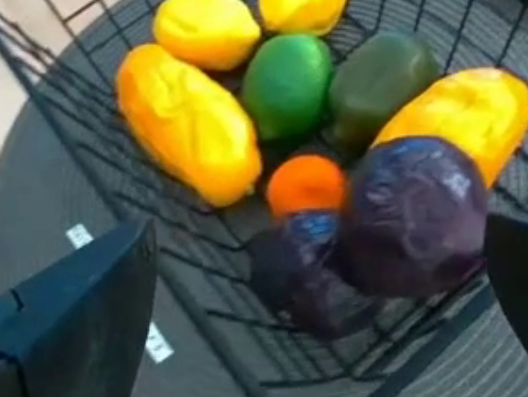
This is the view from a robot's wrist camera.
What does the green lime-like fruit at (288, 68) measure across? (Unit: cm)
4.7 centimeters

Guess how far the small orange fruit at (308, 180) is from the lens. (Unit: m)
0.302 meters

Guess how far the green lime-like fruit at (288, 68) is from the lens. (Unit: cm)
32.3 centimeters

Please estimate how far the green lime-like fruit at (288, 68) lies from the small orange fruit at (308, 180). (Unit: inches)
2.6 inches

